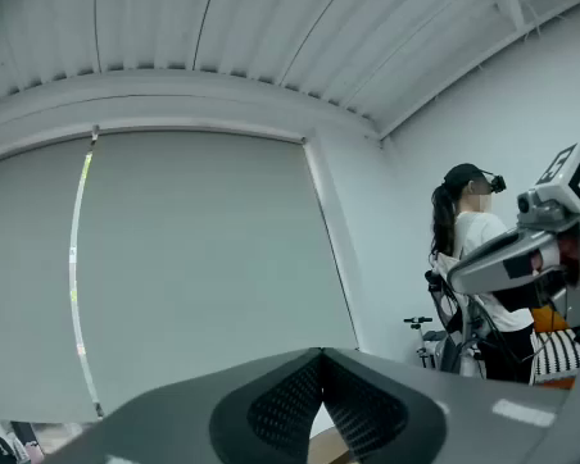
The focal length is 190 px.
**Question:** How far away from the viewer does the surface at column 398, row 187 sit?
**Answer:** I'd say 1.952 metres.

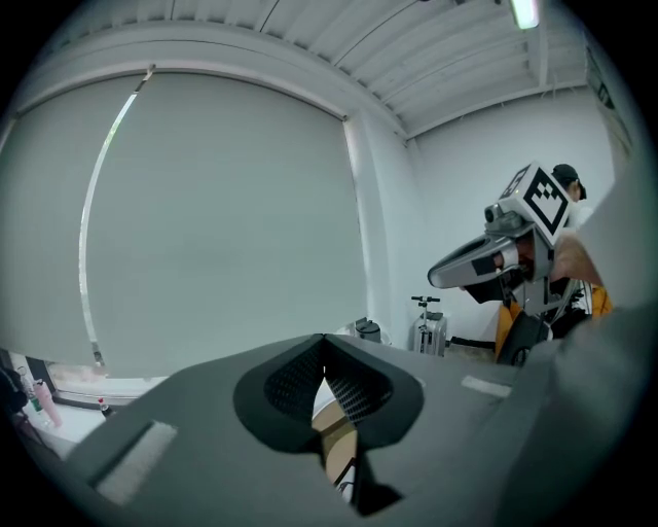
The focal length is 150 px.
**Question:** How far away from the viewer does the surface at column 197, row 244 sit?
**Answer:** I'd say 0.582 metres.

